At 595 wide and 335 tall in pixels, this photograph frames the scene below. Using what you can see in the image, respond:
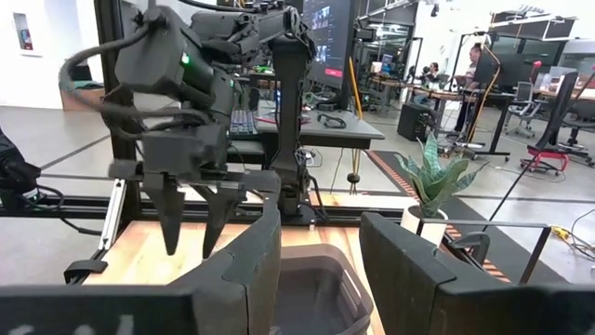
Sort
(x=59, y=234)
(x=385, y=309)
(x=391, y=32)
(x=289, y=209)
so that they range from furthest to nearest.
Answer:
(x=391, y=32), (x=59, y=234), (x=289, y=209), (x=385, y=309)

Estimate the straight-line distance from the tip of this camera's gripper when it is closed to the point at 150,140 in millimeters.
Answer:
233

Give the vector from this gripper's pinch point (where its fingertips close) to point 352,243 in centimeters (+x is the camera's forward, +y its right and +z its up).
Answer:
(57.4, 11.7, -15.0)

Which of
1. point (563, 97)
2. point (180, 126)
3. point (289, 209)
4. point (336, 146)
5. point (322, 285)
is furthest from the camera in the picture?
point (563, 97)

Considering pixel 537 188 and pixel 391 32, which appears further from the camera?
pixel 391 32

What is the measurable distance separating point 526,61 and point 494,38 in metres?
0.712

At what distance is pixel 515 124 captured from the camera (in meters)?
5.125

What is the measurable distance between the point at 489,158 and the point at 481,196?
161.5 centimetres

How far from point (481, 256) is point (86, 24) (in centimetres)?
611.7

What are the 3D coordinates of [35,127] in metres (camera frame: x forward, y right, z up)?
(4.067, -3.571, 0.565)

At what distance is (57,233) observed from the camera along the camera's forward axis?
1969 millimetres

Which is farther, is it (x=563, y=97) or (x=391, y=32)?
(x=391, y=32)

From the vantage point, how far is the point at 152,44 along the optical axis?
0.877 ft

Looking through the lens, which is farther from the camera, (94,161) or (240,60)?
(94,161)

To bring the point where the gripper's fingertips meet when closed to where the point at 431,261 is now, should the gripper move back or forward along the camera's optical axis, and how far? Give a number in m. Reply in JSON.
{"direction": "back", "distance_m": 0.041}

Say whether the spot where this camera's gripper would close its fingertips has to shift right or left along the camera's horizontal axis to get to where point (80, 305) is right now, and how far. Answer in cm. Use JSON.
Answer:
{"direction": "left", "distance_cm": 3.6}

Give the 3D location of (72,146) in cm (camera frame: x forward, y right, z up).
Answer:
(354.6, -266.7, 27.0)

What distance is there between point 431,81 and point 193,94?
539.1cm

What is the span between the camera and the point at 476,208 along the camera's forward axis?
2.914 m

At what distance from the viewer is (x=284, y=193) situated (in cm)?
71.6

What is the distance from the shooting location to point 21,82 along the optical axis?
4.716m

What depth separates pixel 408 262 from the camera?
7.1cm

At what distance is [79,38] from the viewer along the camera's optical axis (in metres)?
4.791

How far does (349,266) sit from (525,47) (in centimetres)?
573.0

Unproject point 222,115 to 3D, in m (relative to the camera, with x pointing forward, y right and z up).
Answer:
(0.334, -0.082, 0.059)

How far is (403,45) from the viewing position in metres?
5.253

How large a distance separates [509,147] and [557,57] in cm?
151.5
